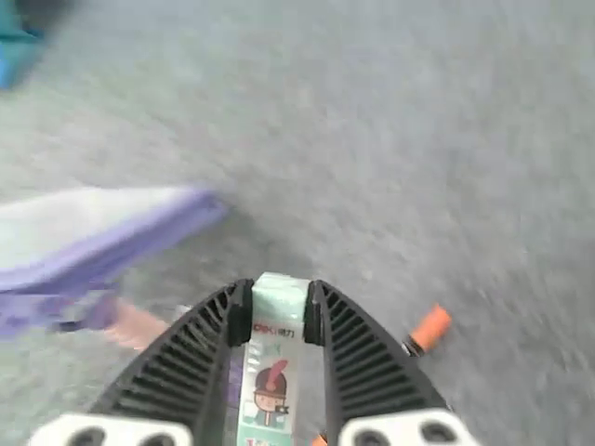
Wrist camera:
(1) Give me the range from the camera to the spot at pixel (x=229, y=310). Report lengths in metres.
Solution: I'd say 0.114 m.
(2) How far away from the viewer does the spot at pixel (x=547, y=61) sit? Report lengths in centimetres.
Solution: It's 33.0 cm away.
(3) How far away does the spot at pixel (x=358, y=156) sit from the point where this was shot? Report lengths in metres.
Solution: I'd estimate 0.325 m.
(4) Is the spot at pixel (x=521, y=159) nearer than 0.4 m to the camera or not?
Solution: Yes.
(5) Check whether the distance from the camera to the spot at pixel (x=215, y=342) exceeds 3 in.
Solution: Yes.
